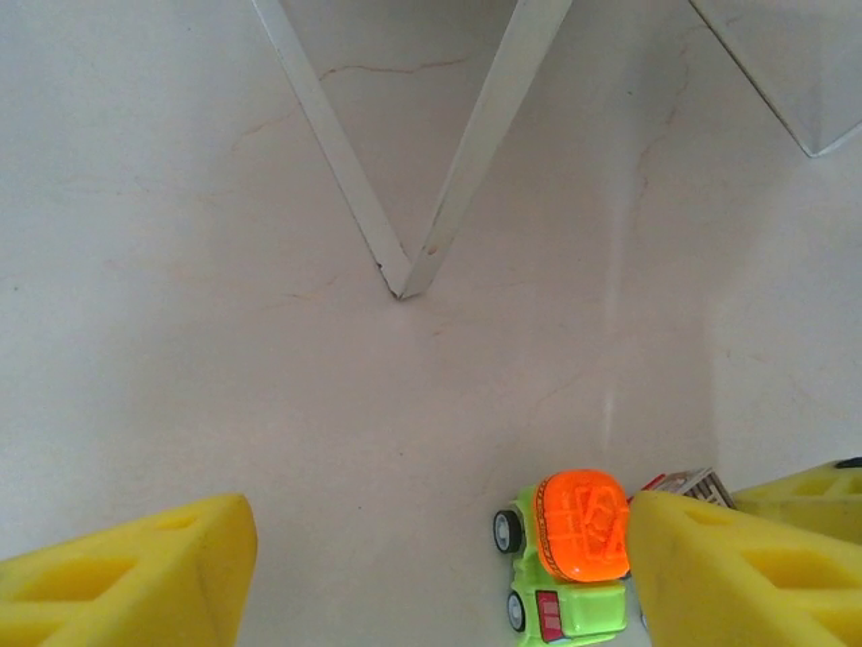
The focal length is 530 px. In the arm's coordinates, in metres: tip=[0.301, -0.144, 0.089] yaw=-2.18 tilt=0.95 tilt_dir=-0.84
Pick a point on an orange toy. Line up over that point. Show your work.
Orange toy: pixel (579, 504)
Going straight down, the gripper lands at: (363, 549)
Gap right in the picture ≈ 0.052 m
Gap up in the picture ≈ 0.009 m
Picture right, in the arm's axes = (cos(yaw), sin(yaw)) = (cos(-2.18), sin(-2.18)) = (-0.572, -0.820)
Picture up, in the arm's axes = (-sin(yaw), cos(yaw)) = (0.820, -0.572)
Move = gap right × picture right + gap up × picture up = 0.052 × (-0.572, -0.820) + 0.009 × (0.820, -0.572) = (-0.022, -0.048) m
Goal = tip + move = (0.301, -0.144) + (-0.022, -0.048) = (0.279, -0.192) m
Length of the move = √((-0.022)² + (-0.048)²) = 0.053 m
Lined up to begin with (within 0.02 m)? 0.053 ≥ 0.02, so no
